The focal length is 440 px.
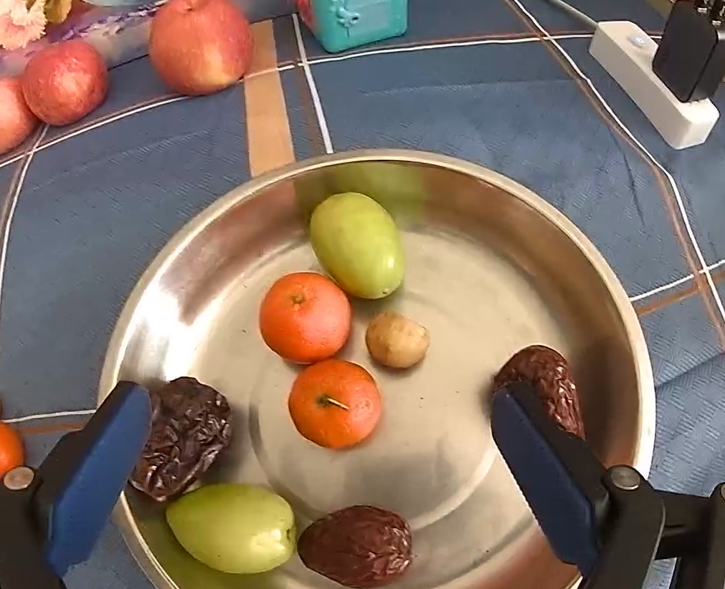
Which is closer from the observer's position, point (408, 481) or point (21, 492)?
point (21, 492)

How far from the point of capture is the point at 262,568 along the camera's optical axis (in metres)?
0.14

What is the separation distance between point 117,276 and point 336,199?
0.435 feet

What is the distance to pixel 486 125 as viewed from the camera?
0.24 metres

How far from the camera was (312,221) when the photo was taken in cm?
19.7

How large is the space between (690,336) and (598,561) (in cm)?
19.2

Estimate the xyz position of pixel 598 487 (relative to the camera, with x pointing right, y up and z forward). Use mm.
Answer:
(46, -38, 70)

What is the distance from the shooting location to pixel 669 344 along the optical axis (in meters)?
0.19

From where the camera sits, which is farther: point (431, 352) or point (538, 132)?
point (538, 132)

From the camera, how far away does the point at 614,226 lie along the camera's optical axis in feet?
0.69

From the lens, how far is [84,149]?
0.872 ft

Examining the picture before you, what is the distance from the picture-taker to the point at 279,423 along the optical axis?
0.19 metres

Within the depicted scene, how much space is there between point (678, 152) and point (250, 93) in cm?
30.4

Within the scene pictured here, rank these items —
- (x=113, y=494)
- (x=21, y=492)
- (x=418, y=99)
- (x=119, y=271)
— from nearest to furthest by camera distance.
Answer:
(x=21, y=492) < (x=113, y=494) < (x=119, y=271) < (x=418, y=99)

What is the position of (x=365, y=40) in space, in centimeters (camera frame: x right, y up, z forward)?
(0.6, 18.6, 28.5)

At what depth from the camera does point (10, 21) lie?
23.8 cm

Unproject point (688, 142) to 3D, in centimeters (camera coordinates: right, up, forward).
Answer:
(23.3, 10.0, 23.3)

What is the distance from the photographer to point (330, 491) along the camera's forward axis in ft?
0.57

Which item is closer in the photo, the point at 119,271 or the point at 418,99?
the point at 119,271

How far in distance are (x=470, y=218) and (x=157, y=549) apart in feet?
0.66

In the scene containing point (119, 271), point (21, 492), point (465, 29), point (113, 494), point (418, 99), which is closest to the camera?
point (21, 492)

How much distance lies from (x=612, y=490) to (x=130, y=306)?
7.57 inches

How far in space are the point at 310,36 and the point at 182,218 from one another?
0.623 feet
